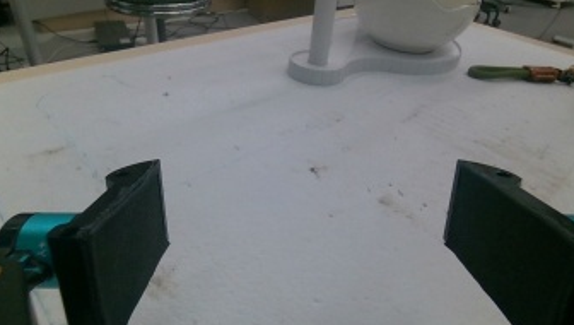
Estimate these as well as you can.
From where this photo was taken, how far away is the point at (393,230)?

8.6 in

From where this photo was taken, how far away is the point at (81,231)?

2.6 in

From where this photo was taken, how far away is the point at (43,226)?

3.0 in

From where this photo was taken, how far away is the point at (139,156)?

9.9 in

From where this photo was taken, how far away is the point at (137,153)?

10.0 in

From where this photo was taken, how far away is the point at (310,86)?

14.4 in

